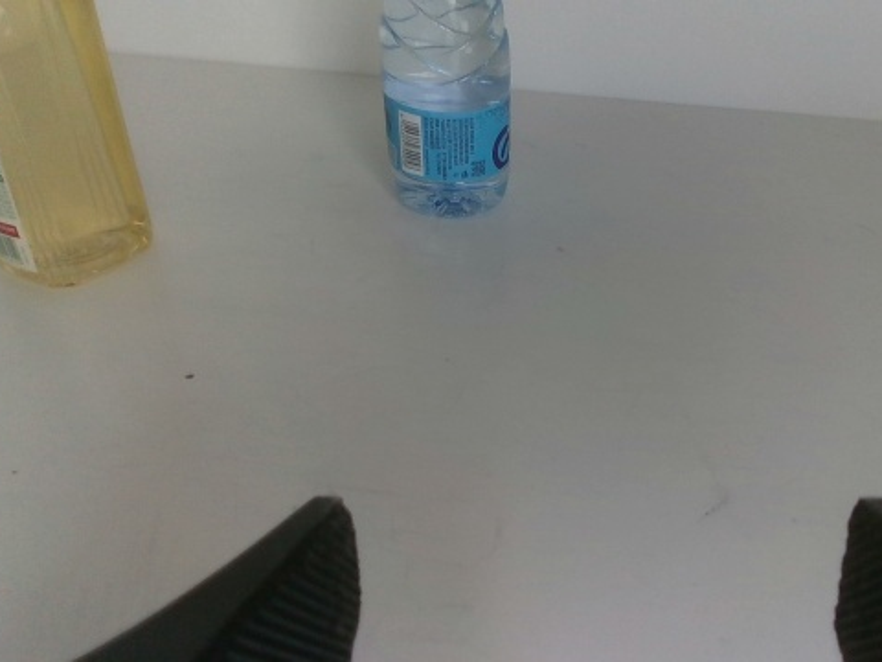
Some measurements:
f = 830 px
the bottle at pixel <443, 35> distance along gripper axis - 0.327 meters
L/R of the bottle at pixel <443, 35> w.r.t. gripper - left
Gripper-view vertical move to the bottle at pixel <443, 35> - up
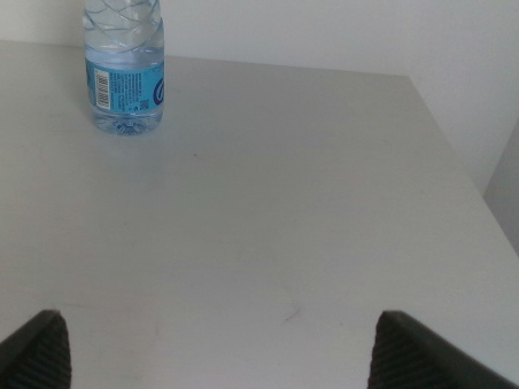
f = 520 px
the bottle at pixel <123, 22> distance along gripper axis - 0.328 meters
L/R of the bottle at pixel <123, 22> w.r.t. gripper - left
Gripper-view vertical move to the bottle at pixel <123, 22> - up
